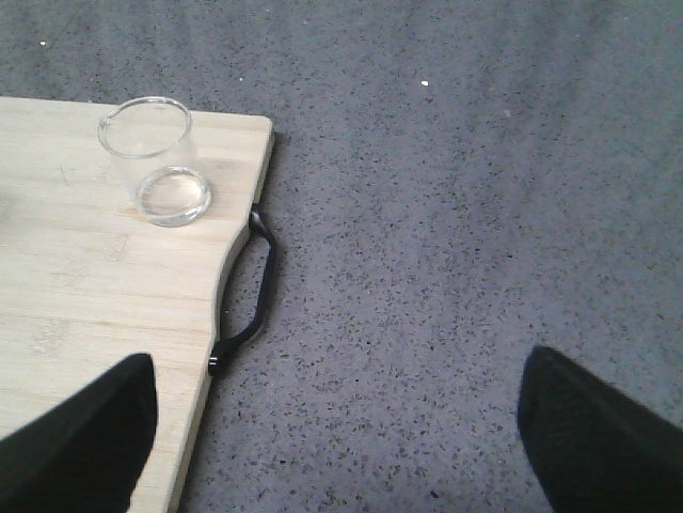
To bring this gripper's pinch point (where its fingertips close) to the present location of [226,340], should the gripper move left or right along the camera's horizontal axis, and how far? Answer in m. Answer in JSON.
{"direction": "left", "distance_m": 0.063}

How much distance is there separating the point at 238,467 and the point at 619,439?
0.685ft

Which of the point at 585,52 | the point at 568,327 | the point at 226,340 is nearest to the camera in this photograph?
the point at 226,340

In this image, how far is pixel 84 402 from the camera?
89 millimetres

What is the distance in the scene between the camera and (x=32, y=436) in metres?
0.080

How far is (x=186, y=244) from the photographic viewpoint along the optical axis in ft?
1.014

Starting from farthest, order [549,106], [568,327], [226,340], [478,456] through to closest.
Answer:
[549,106] → [568,327] → [226,340] → [478,456]

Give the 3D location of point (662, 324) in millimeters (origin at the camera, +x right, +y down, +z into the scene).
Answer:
(181, 45, 301)

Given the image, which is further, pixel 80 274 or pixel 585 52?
pixel 585 52

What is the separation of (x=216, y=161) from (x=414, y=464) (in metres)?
0.225

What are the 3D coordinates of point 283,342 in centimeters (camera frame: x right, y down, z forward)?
(-3.4, 5.4, 29.0)

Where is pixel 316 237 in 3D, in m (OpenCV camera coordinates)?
(-0.019, -0.005, 0.336)

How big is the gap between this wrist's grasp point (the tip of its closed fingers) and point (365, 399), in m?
0.161

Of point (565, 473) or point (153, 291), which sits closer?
point (565, 473)

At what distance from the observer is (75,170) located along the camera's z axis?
0.346 m

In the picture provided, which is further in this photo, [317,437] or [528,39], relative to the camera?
[528,39]

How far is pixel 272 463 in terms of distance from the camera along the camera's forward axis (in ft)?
0.823

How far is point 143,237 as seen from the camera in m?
0.312

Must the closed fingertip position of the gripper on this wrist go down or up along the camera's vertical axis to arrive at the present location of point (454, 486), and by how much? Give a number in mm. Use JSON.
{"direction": "down", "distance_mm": 81}

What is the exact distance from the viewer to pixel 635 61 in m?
0.462

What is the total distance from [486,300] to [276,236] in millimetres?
136

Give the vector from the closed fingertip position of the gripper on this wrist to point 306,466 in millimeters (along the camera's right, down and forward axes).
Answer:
(-19, 73, 133)

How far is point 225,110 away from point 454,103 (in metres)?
0.182

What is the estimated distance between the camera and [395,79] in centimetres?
44.2

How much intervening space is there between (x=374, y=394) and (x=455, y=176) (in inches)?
6.79

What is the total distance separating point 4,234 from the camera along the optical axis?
12.29 inches

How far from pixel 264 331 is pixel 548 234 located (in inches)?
7.53
